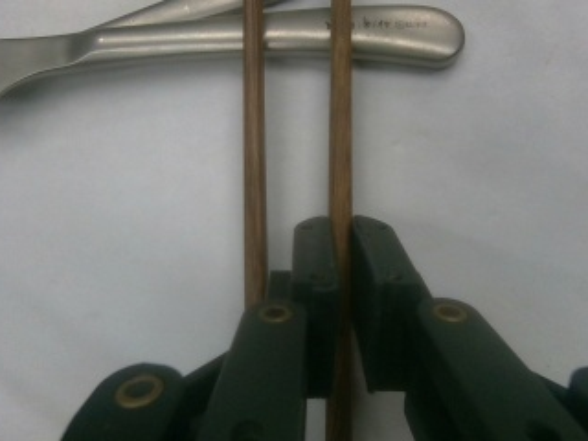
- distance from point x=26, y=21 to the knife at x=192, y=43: 65 millimeters
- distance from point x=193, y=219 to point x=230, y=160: 21 millimeters
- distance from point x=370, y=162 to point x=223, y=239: 49 millimeters
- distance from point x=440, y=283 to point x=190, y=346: 74 millimeters
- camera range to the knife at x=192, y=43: 118 millimeters
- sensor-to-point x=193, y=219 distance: 121 millimeters
